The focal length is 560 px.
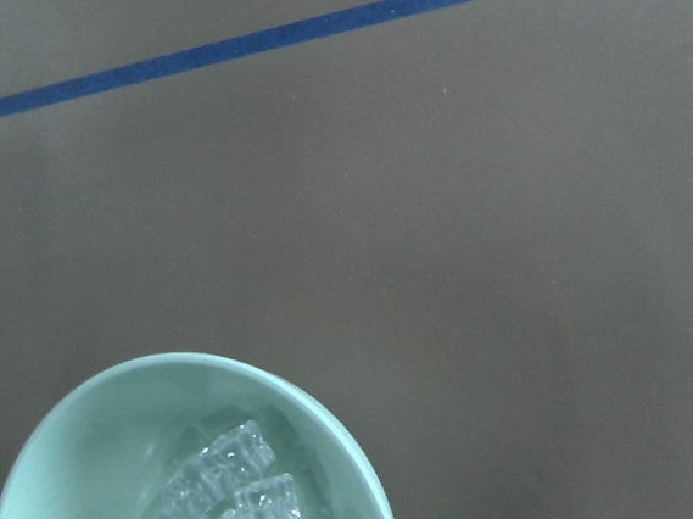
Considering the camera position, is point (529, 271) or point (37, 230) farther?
point (37, 230)

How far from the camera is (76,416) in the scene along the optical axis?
189mm

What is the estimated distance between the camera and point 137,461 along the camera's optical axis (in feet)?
0.697

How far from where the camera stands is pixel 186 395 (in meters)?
0.202

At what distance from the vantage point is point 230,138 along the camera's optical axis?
0.246 metres

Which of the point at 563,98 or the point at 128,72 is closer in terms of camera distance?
the point at 563,98

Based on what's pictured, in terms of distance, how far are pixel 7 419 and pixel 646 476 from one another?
0.870 feet

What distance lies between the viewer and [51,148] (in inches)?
10.58

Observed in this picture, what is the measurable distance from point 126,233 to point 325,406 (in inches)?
4.68

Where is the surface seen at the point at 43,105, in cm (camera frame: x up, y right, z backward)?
(7.5, -14.8, -27.3)

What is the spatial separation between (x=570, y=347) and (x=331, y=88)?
0.457 feet

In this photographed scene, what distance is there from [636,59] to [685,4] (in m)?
0.026

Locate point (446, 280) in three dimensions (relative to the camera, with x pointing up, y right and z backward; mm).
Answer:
(-8, 38, -217)

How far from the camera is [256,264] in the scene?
0.777 ft

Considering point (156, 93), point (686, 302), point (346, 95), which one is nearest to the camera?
point (686, 302)

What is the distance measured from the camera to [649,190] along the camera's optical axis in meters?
0.202

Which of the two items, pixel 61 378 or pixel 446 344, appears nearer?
pixel 446 344

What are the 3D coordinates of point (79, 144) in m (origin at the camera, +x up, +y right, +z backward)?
(0.055, -0.126, -0.265)

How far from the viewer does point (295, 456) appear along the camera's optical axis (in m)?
0.212

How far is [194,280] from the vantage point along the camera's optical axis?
243 mm

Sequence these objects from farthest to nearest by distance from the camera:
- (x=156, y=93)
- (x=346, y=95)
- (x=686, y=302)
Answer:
(x=156, y=93) > (x=346, y=95) > (x=686, y=302)
